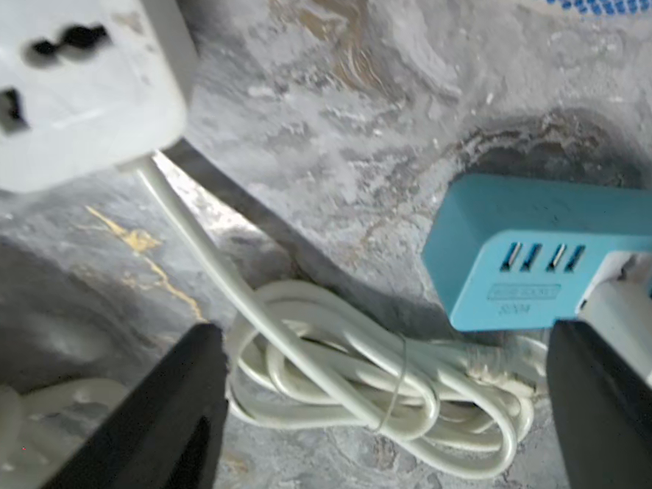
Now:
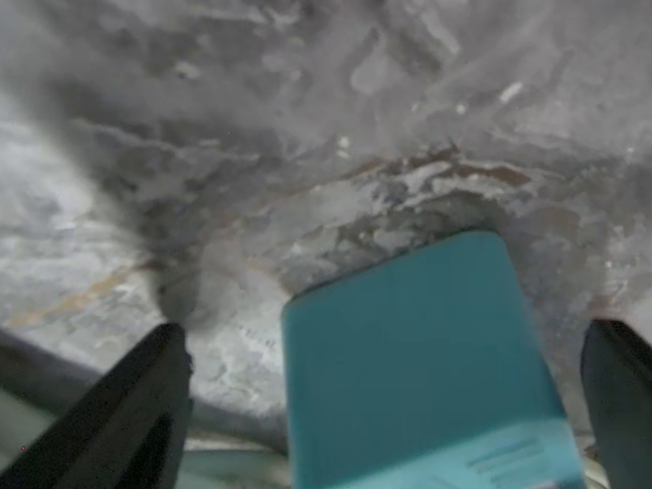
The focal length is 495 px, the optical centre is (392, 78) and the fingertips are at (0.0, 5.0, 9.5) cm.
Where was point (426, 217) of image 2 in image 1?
[483, 165]
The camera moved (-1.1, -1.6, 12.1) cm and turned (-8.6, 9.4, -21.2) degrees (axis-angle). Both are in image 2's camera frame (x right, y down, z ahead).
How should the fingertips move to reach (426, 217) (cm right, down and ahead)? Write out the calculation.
In image 1: (483, 165)
Lens distortion: small
With the camera's turn undone = (483, 165) rotated by (8.6, -9.4, 21.2) degrees = (379, 102)
Disparity in y = 102 - 217 = -115 px
Pixels from centre = 102 - 78 = 24 px
Depth = (focal length * move down - pixels from centre * move ahead) / disparity = (495 * (-1.6) - 24 * 12.1) / (-115) = (-792 - 290.4) / (-115) = -1082.4 / (-115) = 9.4 cm
Right of the camera = (x - centre x) * depth / focal length = (426 - 392) * 9.4 / 495 = 0.6 cm
Down from the camera = (y - centre y) * depth / focal length = (217 - 78) * 9.4 / 495 = 2.6 cm
From the fingertips = (right, down, depth) - fingertips = (0.6, 2.6, 9.4) - (0.0, 5.0, 9.5) = (0.6, -2.4, -0.1) cm
Would closing now pinch that exact spot? no
